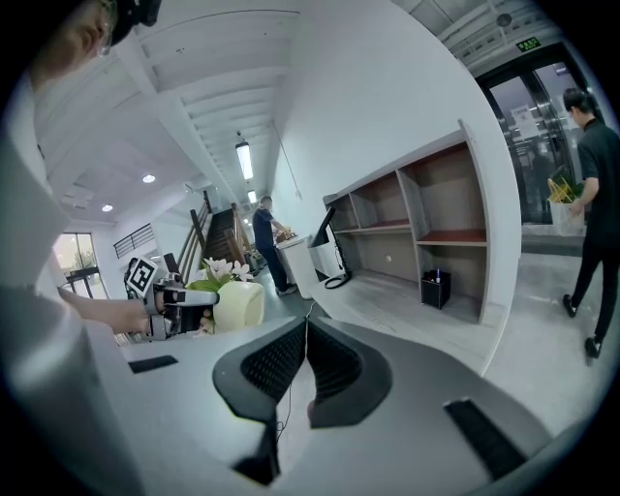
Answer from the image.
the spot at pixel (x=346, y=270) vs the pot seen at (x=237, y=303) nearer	The pot seen at (x=237, y=303).
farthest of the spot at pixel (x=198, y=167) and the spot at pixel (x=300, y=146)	The spot at pixel (x=198, y=167).
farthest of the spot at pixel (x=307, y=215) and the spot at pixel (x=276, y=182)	The spot at pixel (x=276, y=182).
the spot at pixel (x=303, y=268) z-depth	1.83 metres.
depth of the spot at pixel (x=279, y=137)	1.82 metres.
